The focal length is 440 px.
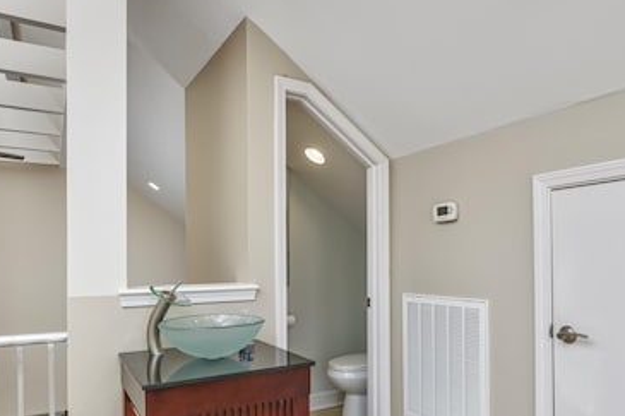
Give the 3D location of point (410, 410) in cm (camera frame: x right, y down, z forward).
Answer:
(54, 114, 233)

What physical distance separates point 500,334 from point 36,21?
2.64 metres

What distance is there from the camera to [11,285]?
4165mm

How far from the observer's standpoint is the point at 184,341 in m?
1.56

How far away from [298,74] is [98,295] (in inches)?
57.6

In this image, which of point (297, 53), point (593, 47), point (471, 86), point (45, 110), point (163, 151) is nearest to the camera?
point (593, 47)

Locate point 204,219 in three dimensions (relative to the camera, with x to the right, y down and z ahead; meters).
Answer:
(-0.67, 0.09, 2.70)

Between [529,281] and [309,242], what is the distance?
1.97 metres

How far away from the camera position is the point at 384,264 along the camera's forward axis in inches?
100

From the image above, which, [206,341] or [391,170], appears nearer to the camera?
[206,341]

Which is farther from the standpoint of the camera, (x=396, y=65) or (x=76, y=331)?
(x=396, y=65)

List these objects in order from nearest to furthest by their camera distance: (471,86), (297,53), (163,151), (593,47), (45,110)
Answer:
(593,47) → (471,86) → (297,53) → (45,110) → (163,151)

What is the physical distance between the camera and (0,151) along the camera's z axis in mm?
3856

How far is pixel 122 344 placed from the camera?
5.76 feet

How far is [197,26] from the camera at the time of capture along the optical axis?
2609 millimetres

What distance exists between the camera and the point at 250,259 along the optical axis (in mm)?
2095

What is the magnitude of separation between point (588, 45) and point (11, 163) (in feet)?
15.4

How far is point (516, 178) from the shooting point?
190cm

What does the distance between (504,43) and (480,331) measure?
120 centimetres

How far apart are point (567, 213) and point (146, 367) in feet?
5.51

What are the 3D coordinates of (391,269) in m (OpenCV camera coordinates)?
(0.46, 0.38, 2.55)

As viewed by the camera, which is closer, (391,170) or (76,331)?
(76,331)

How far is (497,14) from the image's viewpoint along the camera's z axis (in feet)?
5.45
